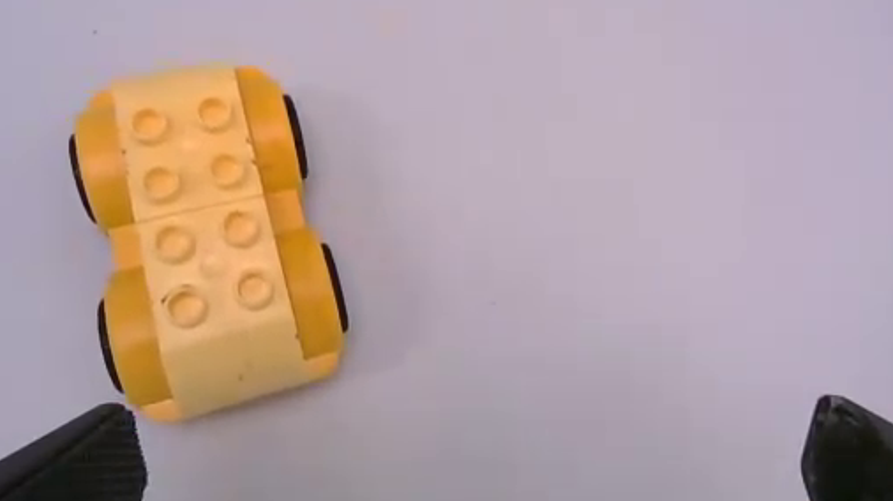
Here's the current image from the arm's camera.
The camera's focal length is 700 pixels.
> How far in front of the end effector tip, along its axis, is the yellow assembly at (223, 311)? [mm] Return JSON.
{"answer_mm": 66}
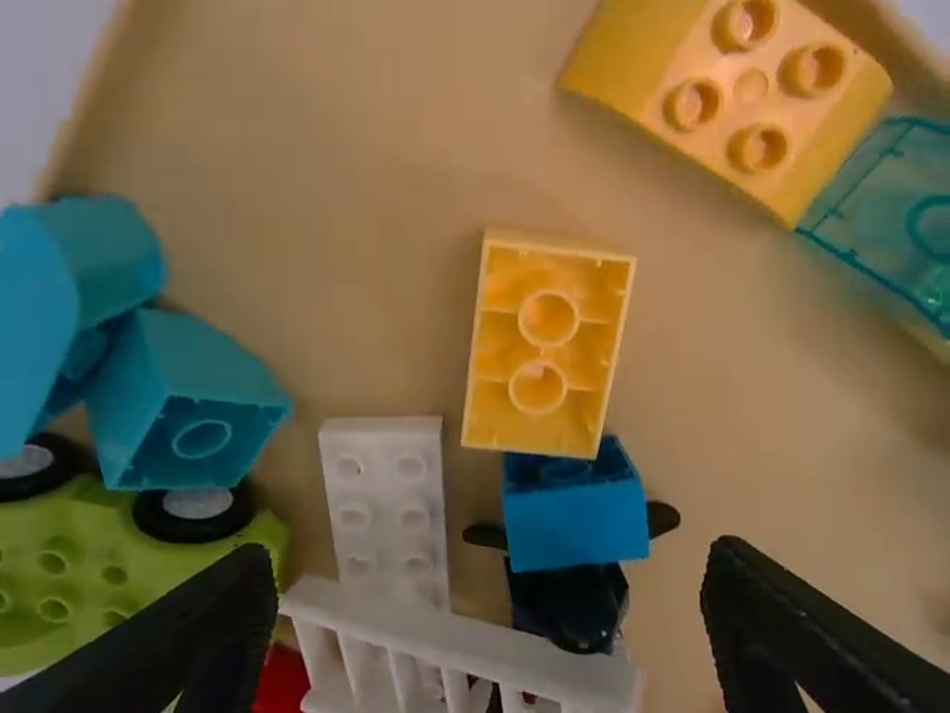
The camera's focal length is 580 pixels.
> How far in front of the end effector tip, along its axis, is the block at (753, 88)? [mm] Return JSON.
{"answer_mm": 52}
